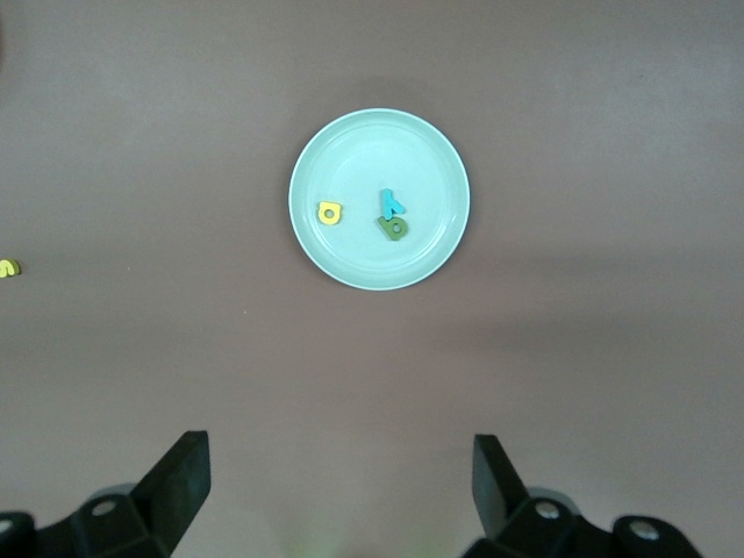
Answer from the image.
Query: how wide would u say the blue plate located at column 370, row 151 is
Result: From the image, the width of the blue plate located at column 370, row 151 is estimated at 19.7 cm.
